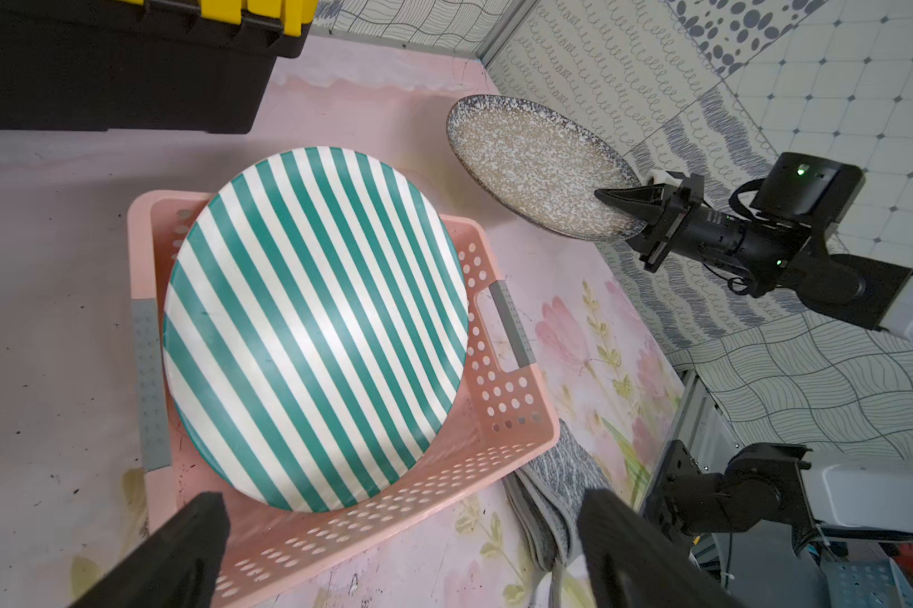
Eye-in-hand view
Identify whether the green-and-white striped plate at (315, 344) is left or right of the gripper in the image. Left
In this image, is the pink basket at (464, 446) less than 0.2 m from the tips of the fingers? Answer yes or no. No
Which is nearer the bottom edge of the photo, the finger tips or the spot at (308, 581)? The spot at (308, 581)
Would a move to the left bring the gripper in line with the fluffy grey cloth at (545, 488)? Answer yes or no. No
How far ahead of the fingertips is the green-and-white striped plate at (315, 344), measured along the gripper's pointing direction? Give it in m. 0.169 m
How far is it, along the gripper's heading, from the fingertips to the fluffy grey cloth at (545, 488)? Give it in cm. 17.4 cm
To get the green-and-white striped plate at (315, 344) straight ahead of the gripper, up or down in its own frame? Down
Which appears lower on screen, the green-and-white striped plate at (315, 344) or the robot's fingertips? The robot's fingertips
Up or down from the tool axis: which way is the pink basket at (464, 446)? Down
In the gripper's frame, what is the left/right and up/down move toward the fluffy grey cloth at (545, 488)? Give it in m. Right: 0.132 m and down: 0.215 m
